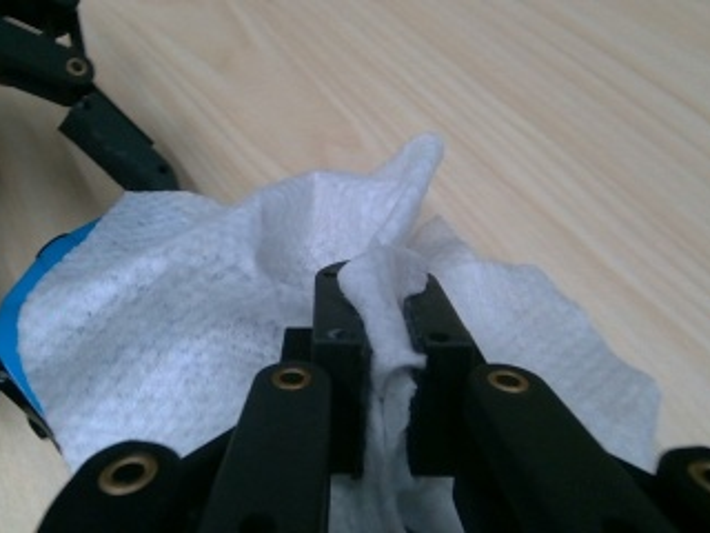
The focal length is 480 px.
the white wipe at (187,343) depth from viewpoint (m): 0.09
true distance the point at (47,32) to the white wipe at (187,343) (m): 0.11
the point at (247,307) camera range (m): 0.10
